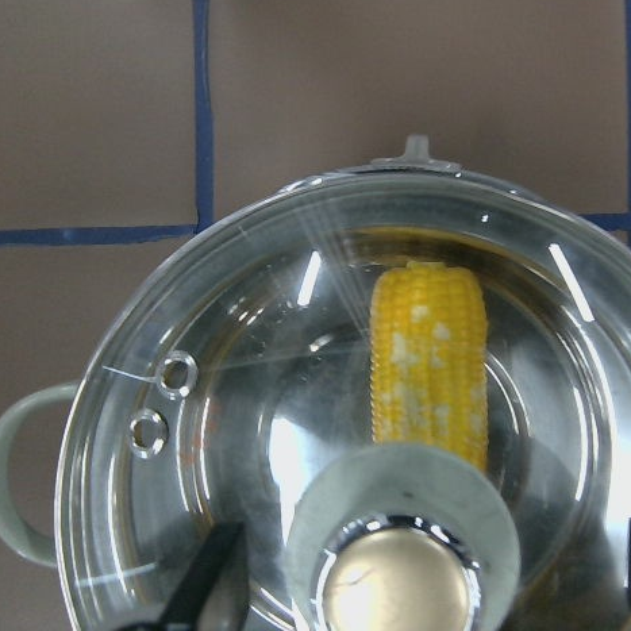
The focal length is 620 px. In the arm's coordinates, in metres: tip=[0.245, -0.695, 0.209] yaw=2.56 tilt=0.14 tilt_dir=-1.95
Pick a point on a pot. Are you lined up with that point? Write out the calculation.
Pot: pixel (610, 353)
Where the gripper would land: (433, 529)
Gap right in the image ≈ 0.075 m
Gap up in the image ≈ 0.043 m
Image right, in the arm's axes = (cos(yaw), sin(yaw)) = (cos(2.56), sin(2.56)) = (-0.836, 0.549)
Image up, in the arm's axes = (-sin(yaw), cos(yaw)) = (-0.549, -0.836)
Move = gap right × image right + gap up × image up = 0.075 × (-0.836, 0.549) + 0.043 × (-0.549, -0.836) = (-0.086, 0.005) m
Target = tip + move = (0.245, -0.695) + (-0.086, 0.005) = (0.159, -0.690) m
Length of the move = √((-0.086)² + 0.005²) = 0.086 m
Lined up (within 0.02 m)? 0.086 ≥ 0.02, so no
